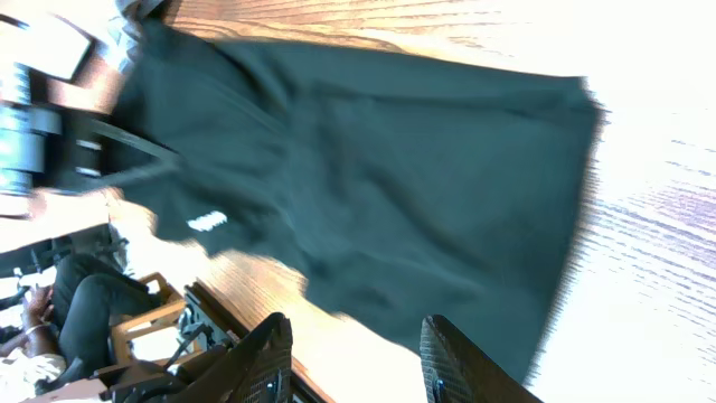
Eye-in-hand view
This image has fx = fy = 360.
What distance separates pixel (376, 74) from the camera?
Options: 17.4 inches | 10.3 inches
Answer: 10.3 inches
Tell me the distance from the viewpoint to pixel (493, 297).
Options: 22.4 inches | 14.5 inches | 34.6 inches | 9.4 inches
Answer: 9.4 inches
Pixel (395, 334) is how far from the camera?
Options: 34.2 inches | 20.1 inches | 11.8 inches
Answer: 11.8 inches
